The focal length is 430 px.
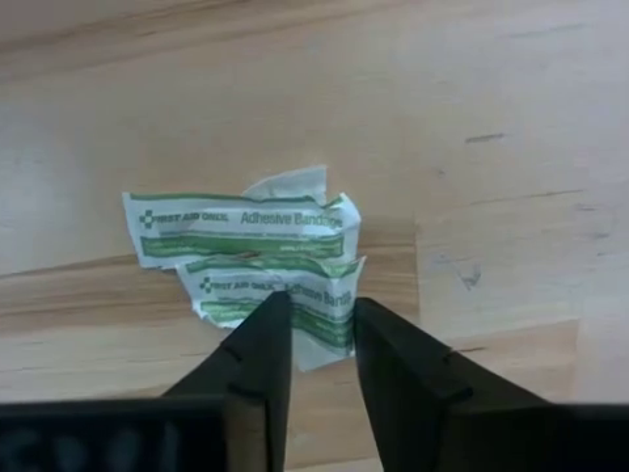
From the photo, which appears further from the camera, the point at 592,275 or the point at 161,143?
the point at 592,275

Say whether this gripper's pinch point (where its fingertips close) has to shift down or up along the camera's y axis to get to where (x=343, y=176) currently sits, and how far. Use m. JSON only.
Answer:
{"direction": "up", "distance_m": 0.035}

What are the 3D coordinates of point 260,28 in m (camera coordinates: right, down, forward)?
(-0.013, -0.047, 0.096)

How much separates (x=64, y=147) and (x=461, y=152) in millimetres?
100

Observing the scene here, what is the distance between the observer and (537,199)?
11.7 cm

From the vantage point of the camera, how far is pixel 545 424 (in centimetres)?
4.1

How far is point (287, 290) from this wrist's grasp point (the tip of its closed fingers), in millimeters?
13

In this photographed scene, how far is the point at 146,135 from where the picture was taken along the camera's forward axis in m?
0.102

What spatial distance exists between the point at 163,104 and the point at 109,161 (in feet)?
0.066

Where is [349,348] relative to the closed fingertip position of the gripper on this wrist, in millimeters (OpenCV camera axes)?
(7, 12, 14)

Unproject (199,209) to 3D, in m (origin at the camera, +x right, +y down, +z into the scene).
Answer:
(-0.029, -0.007, 0.107)

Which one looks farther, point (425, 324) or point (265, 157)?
point (425, 324)

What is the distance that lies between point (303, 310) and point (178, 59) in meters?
0.070

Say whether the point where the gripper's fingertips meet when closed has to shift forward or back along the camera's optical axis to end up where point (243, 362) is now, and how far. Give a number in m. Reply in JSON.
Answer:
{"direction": "back", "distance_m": 0.042}

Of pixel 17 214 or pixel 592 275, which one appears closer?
pixel 17 214

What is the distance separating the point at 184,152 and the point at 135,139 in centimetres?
1.2

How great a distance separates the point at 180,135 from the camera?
0.337ft

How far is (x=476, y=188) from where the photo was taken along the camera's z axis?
0.115 m

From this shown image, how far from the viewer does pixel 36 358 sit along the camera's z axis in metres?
0.121

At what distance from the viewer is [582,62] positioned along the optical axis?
0.106 meters

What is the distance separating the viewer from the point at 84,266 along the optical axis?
11.2 centimetres

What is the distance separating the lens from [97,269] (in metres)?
0.113

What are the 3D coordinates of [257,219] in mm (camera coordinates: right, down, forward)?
(-15, -4, 108)

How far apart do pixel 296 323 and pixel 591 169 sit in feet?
0.290

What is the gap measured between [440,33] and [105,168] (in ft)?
0.286
